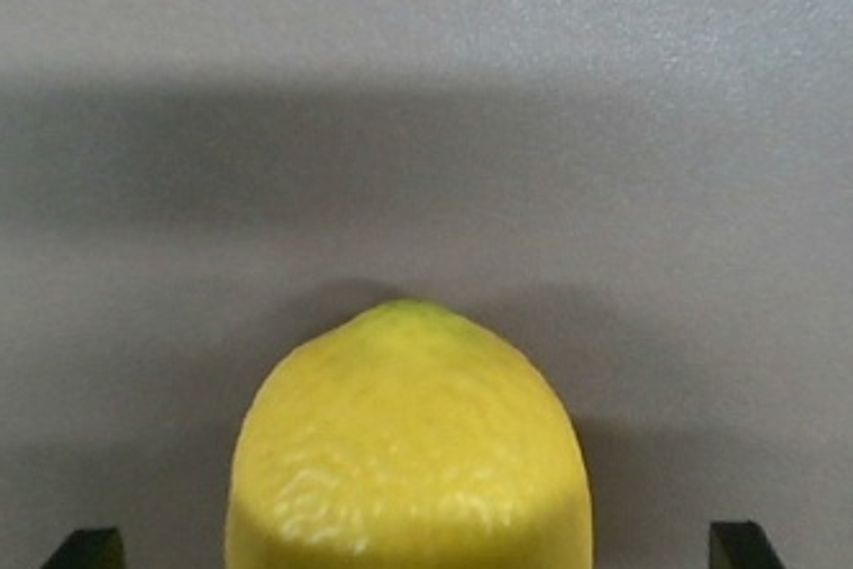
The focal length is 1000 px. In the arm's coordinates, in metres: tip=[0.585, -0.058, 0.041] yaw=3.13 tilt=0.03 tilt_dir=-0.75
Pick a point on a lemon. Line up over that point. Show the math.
Lemon: at (413, 547)
Going straight down, the gripper lands at: (420, 539)
Offset right in the picture ≈ 0.000 m
Offset up in the picture ≈ 0.001 m
Picture right, in the arm's axes = (cos(yaw), sin(yaw)) = (cos(3.13), sin(3.13)) = (-1.000, 0.012)
Picture up, in the arm's axes = (-sin(yaw), cos(yaw)) = (-0.012, -1.000)
Move = offset right * picture right + offset up * picture up = 0.000 * (-1.000, 0.012) + 0.001 * (-0.012, -1.000) = (0.000, -0.001) m
New position = tip + move = (0.585, -0.058) + (0.000, -0.001) = (0.585, -0.059) m
Length of the move = sqrt(0.000^2 + (-0.001)^2) = 0.001 m
Lined up to begin with (within 0.02 m)? 0.001 < 0.02, so yes
